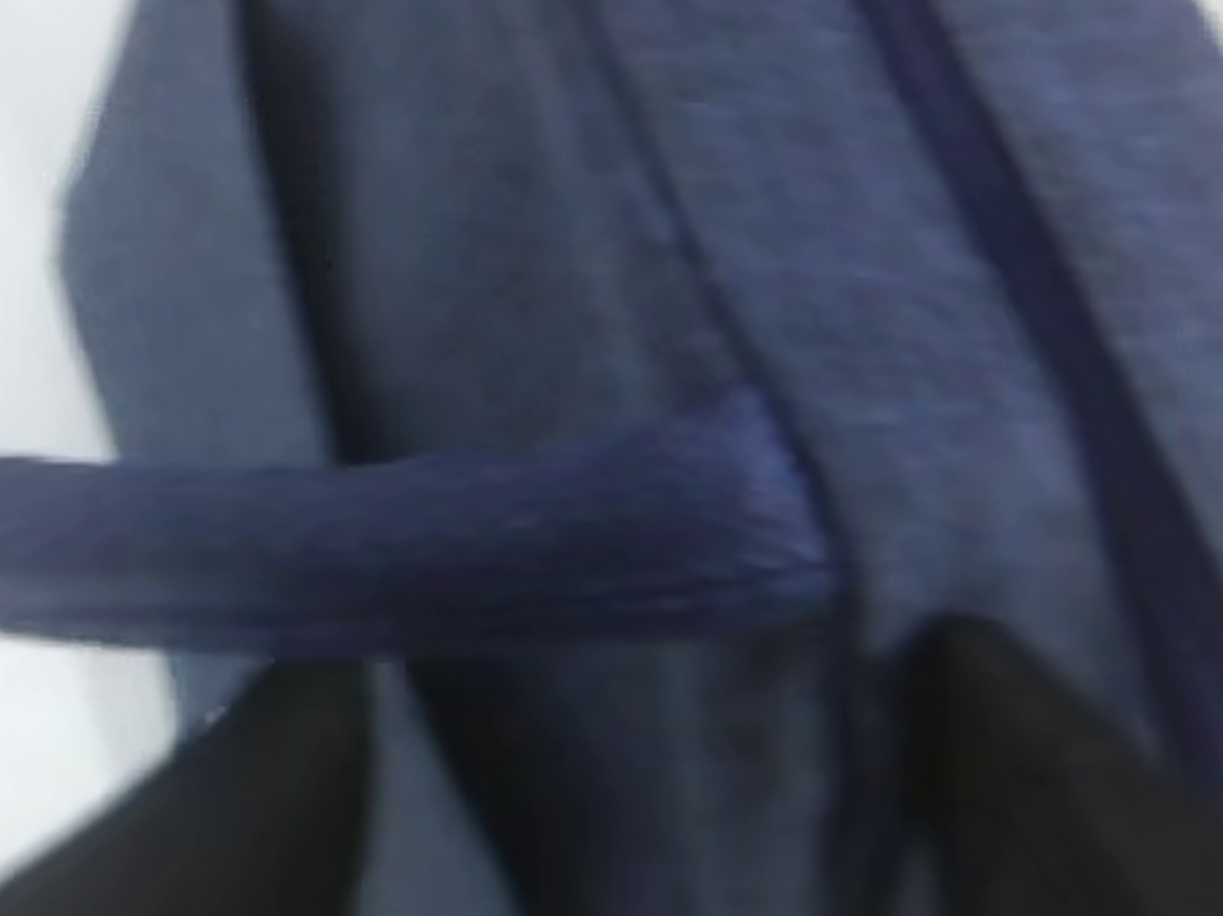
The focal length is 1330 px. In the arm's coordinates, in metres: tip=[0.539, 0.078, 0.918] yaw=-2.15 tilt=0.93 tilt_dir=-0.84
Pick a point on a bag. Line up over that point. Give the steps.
Bag: at (721, 172)
Where the gripper would land: (647, 710)
Error right in the image ~ 0.000 m
Error up in the image ~ 0.045 m
Image right, in the arm's axes = (cos(yaw), sin(yaw)) = (cos(-2.15), sin(-2.15)) = (-0.547, -0.837)
Image up, in the arm's axes = (-sin(yaw), cos(yaw)) = (0.837, -0.547)
Move = error right * image right + error up * image up = 0.000 * (-0.547, -0.837) + 0.045 * (0.837, -0.547) = (0.038, -0.025) m
Target = tip + move = (0.539, 0.078) + (0.038, -0.025) = (0.577, 0.053) m
Distance to move = sqrt(0.038**2 + (-0.025)**2) = 0.045 m
Already lined up (within 0.02 m)? 0.045 >= 0.02, so no
